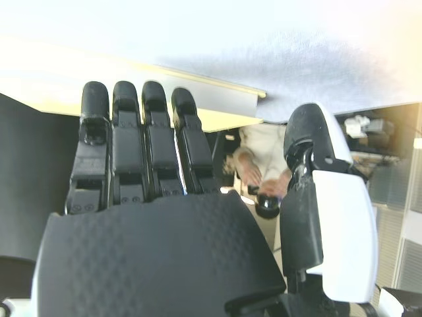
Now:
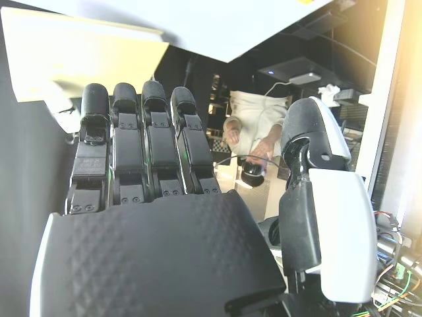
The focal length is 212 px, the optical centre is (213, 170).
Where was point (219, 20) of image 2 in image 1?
[291, 98]
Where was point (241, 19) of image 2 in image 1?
[327, 98]
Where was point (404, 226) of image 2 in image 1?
out of view
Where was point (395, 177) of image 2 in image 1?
out of view
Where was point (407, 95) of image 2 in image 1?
out of view
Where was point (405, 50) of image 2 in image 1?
out of view
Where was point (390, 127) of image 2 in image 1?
out of view
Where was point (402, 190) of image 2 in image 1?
out of view
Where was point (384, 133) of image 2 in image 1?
out of view
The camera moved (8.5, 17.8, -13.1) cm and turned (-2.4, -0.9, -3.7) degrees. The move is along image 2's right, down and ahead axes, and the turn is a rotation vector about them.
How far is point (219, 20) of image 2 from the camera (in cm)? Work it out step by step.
In image 1: (291, 98)
Lens distortion: too large to triangulate
Depth by eye ≈ 35.7 cm
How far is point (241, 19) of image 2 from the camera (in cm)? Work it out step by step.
In image 1: (327, 98)
Lens distortion: too large to triangulate
Depth by eye ≈ 34.9 cm
